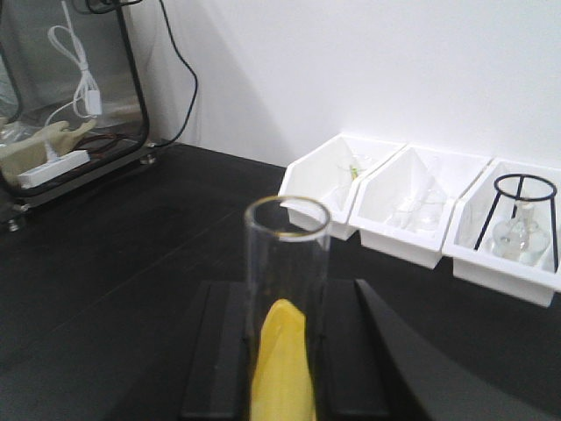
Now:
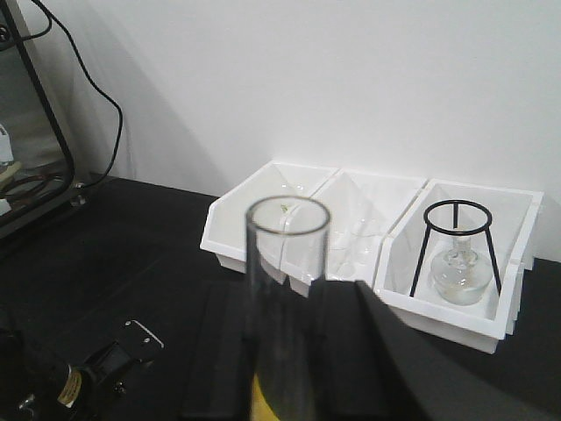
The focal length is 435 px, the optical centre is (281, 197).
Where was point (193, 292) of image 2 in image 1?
hidden
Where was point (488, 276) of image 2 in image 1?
[545, 245]
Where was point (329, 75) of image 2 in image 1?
[410, 56]
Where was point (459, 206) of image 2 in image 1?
[525, 180]
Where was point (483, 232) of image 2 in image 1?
[548, 201]
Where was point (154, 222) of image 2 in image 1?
[222, 182]
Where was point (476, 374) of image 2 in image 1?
[532, 320]
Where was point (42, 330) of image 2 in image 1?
[134, 259]
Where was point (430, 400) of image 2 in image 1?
on the gripper
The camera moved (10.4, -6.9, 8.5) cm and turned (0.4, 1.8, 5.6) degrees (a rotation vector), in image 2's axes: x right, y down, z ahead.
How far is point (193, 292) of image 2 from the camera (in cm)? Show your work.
In image 1: hidden, so can't triangulate
Depth by eye ~ 73.0 cm
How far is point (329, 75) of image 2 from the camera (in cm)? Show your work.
In image 1: (410, 56)
Lens distortion: small
Without the rotation = (410, 56) rotated by (-0.4, -1.8, -5.6) degrees = (381, 49)
Parallax in x = 381 - 329 = 52 px
Pixels from centre = 381 - 281 = 100 px
Depth = (focal length * move right - pixels from centre * move ahead) / parallax = (435 * 10.4 - 100 * 8.5) / 52 = (4524 - 850) / 52 = 3674 / 52 = 70.7 cm
